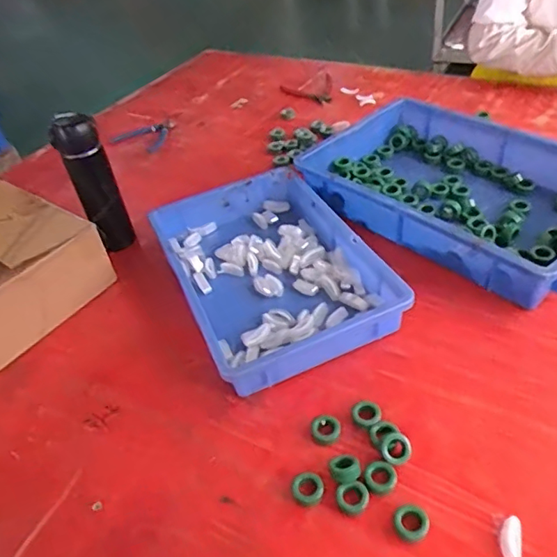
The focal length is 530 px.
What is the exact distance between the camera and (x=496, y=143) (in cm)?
87.7

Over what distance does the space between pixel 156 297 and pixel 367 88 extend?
0.710 m

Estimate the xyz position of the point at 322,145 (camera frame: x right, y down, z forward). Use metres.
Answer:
(0.073, -0.219, 0.877)

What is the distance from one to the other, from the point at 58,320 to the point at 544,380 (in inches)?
24.21

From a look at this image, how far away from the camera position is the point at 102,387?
0.660 m

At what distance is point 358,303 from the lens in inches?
27.49

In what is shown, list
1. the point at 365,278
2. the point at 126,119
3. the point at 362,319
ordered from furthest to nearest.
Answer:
the point at 126,119 → the point at 365,278 → the point at 362,319

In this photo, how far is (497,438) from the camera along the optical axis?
1.791 feet

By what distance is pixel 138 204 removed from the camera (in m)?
1.105

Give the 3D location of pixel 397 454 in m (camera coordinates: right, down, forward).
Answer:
(0.119, 0.176, 0.534)

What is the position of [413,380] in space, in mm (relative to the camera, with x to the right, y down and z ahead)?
(153, 116, 607)

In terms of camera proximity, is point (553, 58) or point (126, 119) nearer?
point (553, 58)

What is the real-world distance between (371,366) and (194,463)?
0.226 metres

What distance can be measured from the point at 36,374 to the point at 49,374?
15 millimetres

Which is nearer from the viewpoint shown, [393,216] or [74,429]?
[74,429]

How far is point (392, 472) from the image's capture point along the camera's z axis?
0.522m

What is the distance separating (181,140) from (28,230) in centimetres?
43.6

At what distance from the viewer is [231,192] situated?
2.762ft

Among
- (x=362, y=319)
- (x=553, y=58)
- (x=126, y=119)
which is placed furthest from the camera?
(x=126, y=119)

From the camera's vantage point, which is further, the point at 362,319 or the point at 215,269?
the point at 215,269

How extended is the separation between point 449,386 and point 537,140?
1.501ft

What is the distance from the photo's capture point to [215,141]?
1124 mm

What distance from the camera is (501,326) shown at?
660 mm
